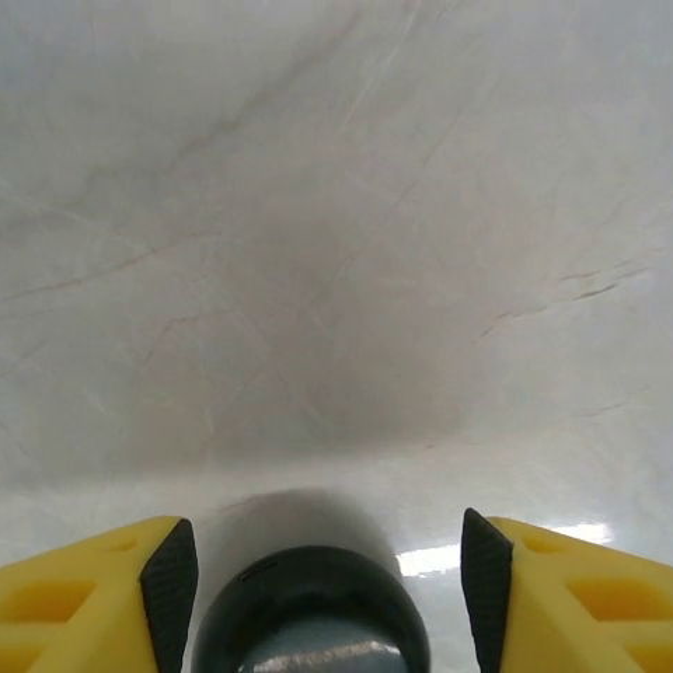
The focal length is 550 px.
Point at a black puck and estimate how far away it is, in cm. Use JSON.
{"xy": [307, 617], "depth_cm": 10.5}
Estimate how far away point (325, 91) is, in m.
0.109
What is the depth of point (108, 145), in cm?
10.7
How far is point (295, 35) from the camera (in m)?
0.107
